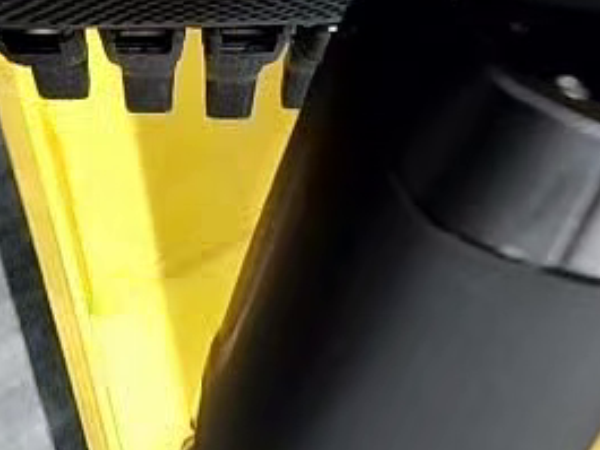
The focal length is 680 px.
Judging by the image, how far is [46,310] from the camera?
78.7 cm

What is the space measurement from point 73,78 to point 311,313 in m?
0.089

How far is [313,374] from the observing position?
7.6 cm

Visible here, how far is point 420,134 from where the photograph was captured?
0.205ft

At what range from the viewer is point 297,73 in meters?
0.143

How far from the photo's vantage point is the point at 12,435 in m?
0.791

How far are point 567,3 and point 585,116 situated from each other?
0.011m

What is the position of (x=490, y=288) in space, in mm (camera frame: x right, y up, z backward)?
(17, -5, -66)

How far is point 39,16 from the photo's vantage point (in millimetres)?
88

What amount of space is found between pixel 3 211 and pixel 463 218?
2.387ft

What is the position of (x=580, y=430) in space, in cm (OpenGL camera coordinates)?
(2.7, -2.0, -7.5)

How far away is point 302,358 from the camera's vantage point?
76 mm

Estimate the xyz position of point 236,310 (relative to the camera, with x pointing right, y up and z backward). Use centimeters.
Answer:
(-0.8, -1.1, -8.8)

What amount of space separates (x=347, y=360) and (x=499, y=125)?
29 mm

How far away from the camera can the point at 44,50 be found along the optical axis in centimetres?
12.1

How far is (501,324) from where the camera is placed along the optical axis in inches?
2.68

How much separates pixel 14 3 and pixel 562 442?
0.262 ft
